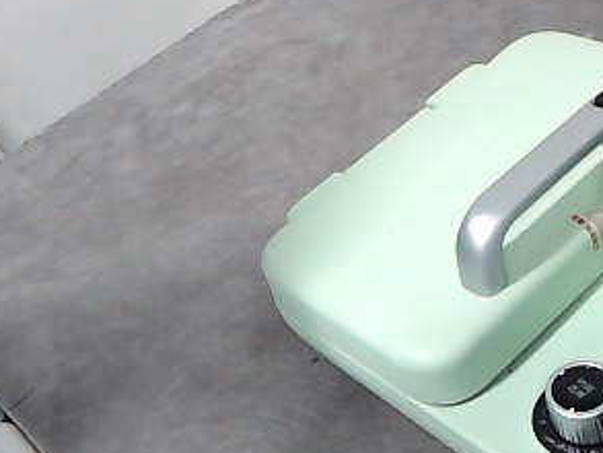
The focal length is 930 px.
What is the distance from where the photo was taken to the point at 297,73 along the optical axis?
2.819ft

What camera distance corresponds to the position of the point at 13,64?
5.207 ft

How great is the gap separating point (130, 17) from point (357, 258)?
4.146 ft

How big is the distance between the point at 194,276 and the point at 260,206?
79mm

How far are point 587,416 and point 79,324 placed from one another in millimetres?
420

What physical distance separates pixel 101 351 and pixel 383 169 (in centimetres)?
25.0

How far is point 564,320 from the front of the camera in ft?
1.49

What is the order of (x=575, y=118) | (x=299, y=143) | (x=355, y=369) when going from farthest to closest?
(x=299, y=143) > (x=355, y=369) > (x=575, y=118)

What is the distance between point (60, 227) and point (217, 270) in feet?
0.61

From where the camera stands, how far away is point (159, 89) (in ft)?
3.04

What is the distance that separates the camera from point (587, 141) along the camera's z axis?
444 millimetres

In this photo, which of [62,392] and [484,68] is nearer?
[484,68]

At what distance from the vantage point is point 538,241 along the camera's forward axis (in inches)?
17.45

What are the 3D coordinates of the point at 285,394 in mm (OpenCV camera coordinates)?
(-10, 102, 565)

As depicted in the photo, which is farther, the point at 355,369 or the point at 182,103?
the point at 182,103

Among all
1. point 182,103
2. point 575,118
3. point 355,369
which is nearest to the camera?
point 575,118

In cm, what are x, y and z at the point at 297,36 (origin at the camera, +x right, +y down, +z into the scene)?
(-0.3, -18.4, 91.6)

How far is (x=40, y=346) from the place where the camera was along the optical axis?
2.264 ft

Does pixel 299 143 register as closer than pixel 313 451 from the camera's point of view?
No

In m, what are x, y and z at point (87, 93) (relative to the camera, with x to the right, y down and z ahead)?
(-0.365, -0.227, 1.667)

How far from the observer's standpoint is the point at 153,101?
91.4 centimetres

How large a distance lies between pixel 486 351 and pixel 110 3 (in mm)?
1340

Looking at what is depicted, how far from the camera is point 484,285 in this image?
437 millimetres
